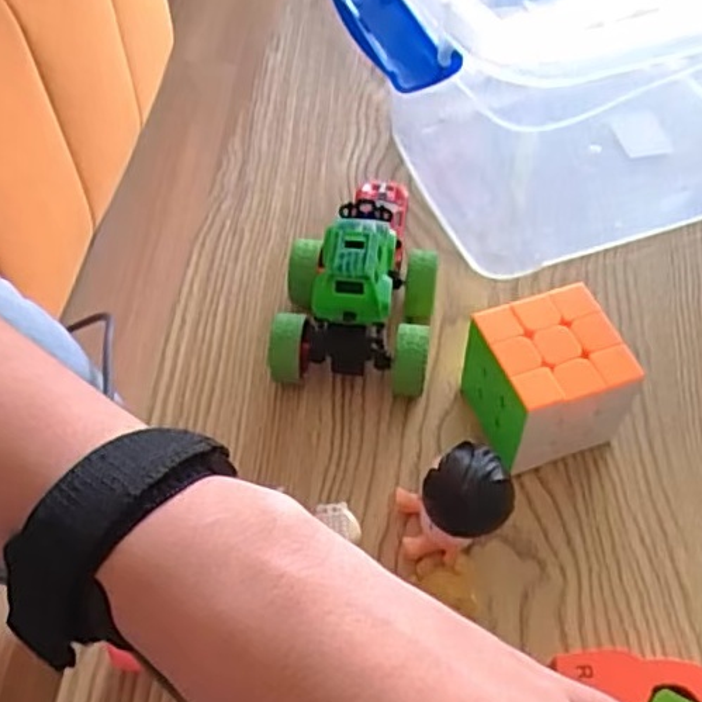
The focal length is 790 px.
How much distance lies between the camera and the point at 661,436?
0.381 meters

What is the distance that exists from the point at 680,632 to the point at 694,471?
0.255 ft

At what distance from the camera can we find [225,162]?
49.5cm

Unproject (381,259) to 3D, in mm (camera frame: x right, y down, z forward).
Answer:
(14, -41, 366)

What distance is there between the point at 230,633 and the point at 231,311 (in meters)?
0.268

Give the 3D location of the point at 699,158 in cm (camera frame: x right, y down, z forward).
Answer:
(21.3, -11.7, 49.0)

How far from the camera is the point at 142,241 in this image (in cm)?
118.4

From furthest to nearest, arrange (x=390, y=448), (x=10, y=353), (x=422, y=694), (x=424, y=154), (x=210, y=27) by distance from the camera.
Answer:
(x=210, y=27) > (x=424, y=154) > (x=390, y=448) > (x=10, y=353) > (x=422, y=694)

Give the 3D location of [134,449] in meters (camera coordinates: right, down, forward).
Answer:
(-0.058, 0.027, 0.209)

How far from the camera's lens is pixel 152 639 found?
189 millimetres

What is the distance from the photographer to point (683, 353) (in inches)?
16.19

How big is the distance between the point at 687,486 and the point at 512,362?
0.106 m

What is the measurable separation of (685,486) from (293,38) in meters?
0.400

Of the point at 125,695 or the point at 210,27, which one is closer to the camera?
the point at 125,695

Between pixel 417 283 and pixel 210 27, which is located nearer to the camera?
pixel 417 283

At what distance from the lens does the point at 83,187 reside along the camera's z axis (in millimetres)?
901

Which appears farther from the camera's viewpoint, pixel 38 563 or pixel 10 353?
pixel 10 353

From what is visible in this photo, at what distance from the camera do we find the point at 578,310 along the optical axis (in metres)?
0.353

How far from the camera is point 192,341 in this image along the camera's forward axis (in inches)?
16.54

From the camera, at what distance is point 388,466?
374 millimetres

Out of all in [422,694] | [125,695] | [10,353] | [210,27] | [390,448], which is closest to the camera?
[422,694]

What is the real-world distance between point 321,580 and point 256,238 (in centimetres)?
30.2

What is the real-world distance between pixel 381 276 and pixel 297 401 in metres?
0.078
